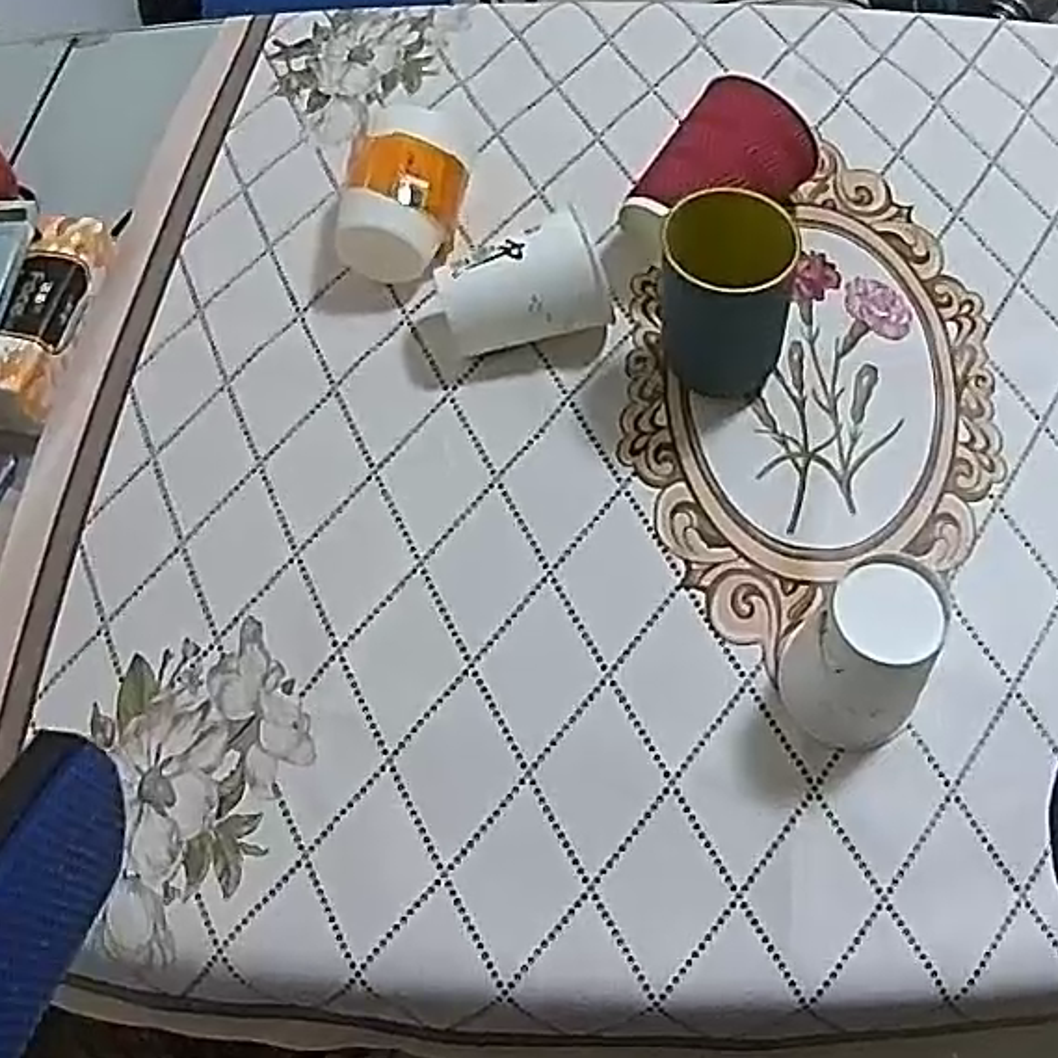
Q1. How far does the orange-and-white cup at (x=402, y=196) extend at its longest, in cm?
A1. I'd say 11.2 cm.

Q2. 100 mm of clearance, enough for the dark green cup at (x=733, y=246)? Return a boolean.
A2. True

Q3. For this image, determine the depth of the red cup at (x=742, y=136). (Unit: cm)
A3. About 65.8 cm from the camera.

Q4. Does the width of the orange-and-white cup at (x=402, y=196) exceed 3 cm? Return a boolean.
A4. True

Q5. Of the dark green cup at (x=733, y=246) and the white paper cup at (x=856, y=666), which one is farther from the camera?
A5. The dark green cup is farther.

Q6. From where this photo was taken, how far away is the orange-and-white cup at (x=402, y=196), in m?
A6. About 0.655 m.

